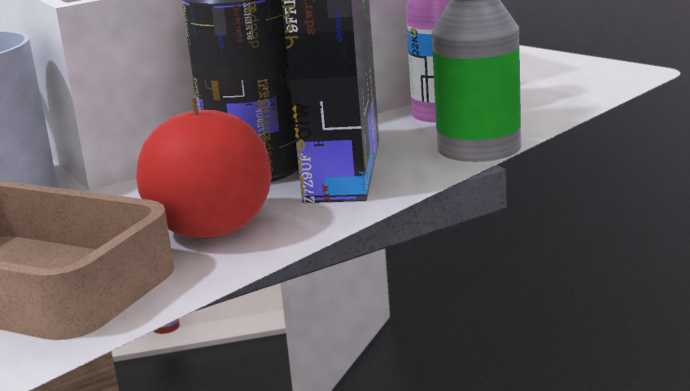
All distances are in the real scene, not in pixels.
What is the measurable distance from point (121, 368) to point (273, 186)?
1.508 m

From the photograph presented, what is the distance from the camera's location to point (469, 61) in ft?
2.193

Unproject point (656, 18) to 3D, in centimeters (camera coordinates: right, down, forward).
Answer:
(124.0, -70.5, 429.4)

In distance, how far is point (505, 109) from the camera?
684mm

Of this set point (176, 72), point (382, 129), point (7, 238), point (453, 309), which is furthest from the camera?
point (453, 309)

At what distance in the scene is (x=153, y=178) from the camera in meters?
0.583

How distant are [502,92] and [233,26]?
0.173 m

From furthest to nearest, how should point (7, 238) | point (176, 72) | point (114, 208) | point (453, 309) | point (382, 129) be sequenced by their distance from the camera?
1. point (453, 309)
2. point (382, 129)
3. point (176, 72)
4. point (7, 238)
5. point (114, 208)

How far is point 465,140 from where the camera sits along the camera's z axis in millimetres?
690

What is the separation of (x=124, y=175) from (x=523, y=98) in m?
0.301

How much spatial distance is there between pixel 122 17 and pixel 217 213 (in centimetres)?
17.0

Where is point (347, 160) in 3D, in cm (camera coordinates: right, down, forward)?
(0.1, -2.1, 63.8)

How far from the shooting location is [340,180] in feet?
2.110

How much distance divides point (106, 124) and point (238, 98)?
0.094 meters

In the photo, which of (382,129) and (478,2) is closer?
(478,2)

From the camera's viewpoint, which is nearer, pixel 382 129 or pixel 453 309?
pixel 382 129

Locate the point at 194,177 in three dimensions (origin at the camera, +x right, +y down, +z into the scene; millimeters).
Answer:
(-80, -9, 575)

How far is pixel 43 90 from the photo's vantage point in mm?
735

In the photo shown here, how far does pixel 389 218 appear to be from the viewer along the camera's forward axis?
64.7cm

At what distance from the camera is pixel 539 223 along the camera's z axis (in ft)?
8.431

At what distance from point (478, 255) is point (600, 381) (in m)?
0.571

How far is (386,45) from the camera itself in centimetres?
78.9
